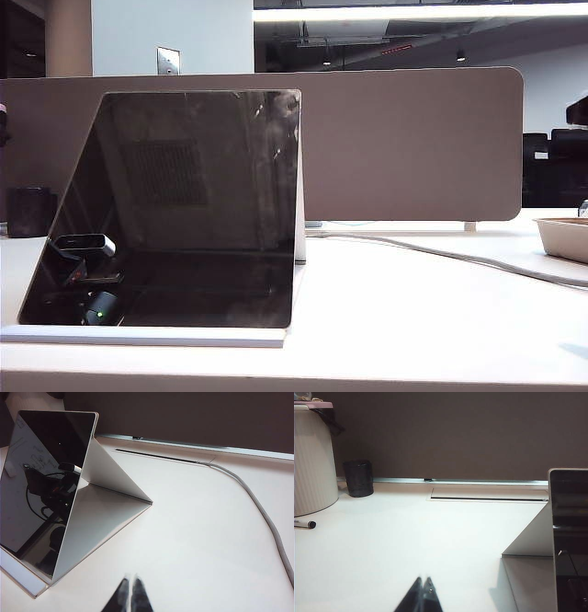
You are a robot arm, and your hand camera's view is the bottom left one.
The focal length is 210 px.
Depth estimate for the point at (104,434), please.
Its depth is about 98.6 centimetres.

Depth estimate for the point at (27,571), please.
Its depth is about 29.8 centimetres.

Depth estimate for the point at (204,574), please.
Its depth is about 27.8 centimetres.

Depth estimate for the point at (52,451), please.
Its depth is about 25.8 centimetres.

